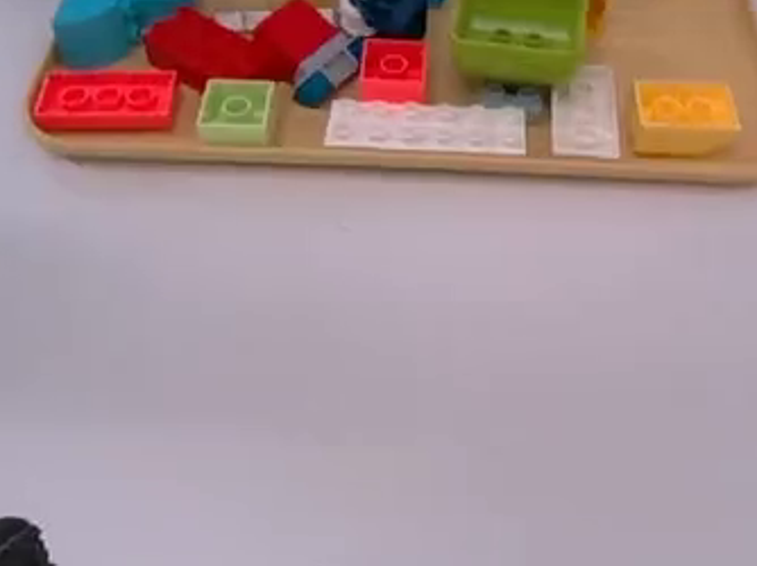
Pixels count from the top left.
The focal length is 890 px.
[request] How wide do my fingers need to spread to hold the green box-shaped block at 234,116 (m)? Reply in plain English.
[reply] A gripper closing on the green box-shaped block at 234,116 needs an opening of about 0.034 m.
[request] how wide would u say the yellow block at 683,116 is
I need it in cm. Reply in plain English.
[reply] Side to side, the width of the yellow block at 683,116 is about 5.2 cm.
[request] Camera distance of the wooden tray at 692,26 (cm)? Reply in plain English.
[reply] From where the picture was taken, the wooden tray at 692,26 is about 50.8 cm away.
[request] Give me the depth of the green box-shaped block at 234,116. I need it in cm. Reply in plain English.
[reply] The camera is separated from the green box-shaped block at 234,116 by 41.2 cm.
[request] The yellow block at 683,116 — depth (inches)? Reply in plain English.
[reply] The yellow block at 683,116 has a depth from the camera of 17.0 in.
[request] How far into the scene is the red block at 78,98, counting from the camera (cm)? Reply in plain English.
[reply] Looking through the camera, the red block at 78,98 is about 43.6 cm away.
